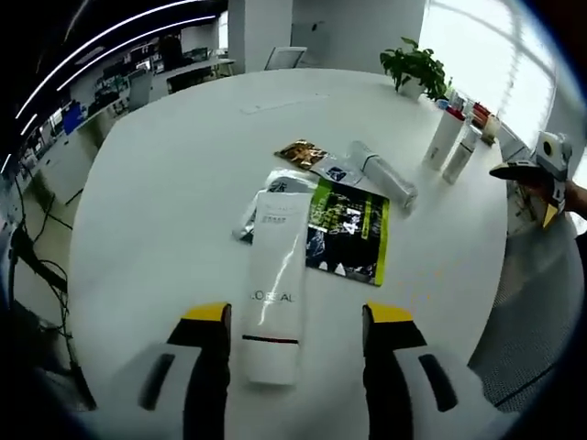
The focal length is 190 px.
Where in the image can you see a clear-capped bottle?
[382,175]

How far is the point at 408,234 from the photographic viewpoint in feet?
0.682

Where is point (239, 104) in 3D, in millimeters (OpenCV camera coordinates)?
(-154, -309, 436)

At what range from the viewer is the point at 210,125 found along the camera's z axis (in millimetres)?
354

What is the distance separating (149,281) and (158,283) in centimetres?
1.4

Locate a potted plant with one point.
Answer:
[413,66]

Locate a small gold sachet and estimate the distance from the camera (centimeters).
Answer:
[300, 153], 28.8 centimeters

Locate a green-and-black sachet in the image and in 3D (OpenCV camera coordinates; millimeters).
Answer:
[348, 229], at (55, 11, 204)

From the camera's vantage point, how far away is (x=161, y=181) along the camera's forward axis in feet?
0.796

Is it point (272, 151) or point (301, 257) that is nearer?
point (301, 257)

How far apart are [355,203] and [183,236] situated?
8.02 inches

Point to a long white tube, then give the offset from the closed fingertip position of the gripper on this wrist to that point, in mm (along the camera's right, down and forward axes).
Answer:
(273,280), offset (-16, -3, 23)

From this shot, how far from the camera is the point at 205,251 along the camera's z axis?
181 millimetres

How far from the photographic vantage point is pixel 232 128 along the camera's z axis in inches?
13.37

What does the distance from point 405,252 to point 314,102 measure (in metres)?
0.453

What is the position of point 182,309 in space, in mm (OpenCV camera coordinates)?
(-107, 83, 142)

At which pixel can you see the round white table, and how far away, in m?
[156, 183], 0.239 m

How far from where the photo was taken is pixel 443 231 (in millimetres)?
214

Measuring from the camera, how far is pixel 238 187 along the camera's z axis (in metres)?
0.238

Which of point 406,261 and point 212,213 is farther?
point 212,213

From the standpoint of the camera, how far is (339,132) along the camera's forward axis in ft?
1.140

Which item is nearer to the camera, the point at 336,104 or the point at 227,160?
the point at 227,160

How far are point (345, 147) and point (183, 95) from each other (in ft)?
2.291
